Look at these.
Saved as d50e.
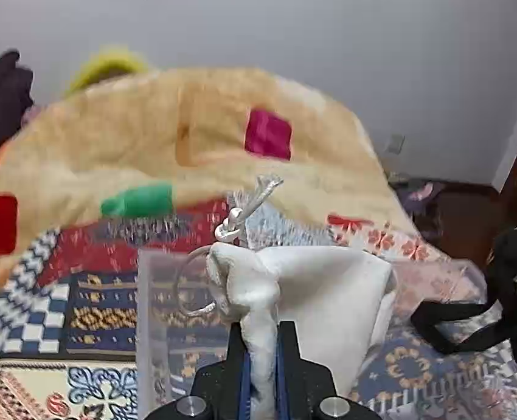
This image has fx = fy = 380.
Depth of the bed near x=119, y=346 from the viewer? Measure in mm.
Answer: That's 229 mm.
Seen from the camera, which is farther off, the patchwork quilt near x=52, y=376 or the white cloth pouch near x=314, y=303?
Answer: It's the patchwork quilt.
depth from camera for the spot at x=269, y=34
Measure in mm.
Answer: I'd estimate 1318 mm.
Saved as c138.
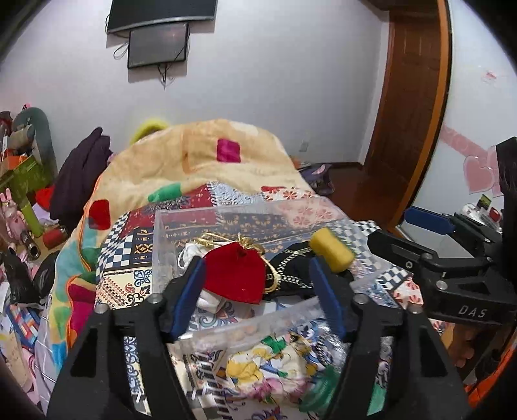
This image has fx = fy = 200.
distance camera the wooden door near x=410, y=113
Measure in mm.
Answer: Its depth is about 1303 mm.
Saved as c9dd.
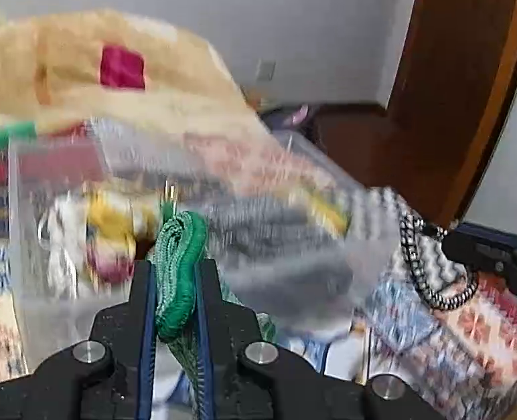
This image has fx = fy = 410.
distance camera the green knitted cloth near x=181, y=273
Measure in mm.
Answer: Approximately 114 mm.
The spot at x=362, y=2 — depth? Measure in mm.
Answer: Close to 1902 mm.
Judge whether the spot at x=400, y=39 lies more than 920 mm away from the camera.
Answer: yes
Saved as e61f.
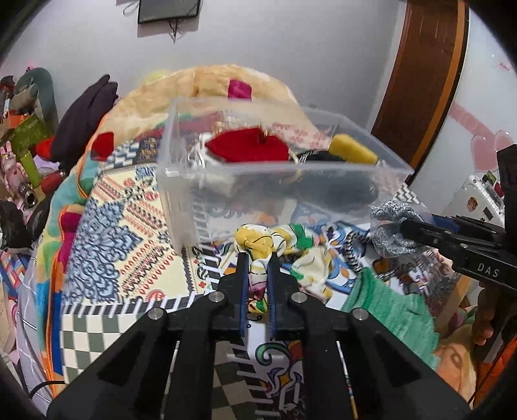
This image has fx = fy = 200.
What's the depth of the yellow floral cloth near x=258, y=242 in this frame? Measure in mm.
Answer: It's about 122 mm away.
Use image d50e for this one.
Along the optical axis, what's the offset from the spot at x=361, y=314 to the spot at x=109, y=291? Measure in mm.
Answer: Depth difference is 139 mm.
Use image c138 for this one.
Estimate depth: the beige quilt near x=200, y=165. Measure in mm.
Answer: About 591 mm from the camera.
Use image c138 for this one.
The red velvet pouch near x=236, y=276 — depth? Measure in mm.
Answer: About 195 mm from the camera.
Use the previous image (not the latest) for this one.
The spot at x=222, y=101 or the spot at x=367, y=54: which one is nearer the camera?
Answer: The spot at x=222, y=101 is nearer the lens.
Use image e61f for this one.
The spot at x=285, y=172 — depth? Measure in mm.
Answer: Estimated at 121 mm.
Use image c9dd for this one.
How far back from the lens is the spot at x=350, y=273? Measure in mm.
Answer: The camera is 270 mm from the spot at x=350, y=273.
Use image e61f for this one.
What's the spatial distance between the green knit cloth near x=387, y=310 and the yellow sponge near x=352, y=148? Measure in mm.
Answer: Estimated: 184 mm.
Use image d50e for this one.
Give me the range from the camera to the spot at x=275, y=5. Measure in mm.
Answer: Somewhere near 1256 mm.
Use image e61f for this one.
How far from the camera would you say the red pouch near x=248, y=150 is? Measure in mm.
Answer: It's about 174 mm away.
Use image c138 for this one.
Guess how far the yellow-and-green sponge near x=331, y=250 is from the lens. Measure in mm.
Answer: It's 234 mm away.
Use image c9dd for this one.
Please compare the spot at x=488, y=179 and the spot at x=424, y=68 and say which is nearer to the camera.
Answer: The spot at x=488, y=179 is nearer the lens.
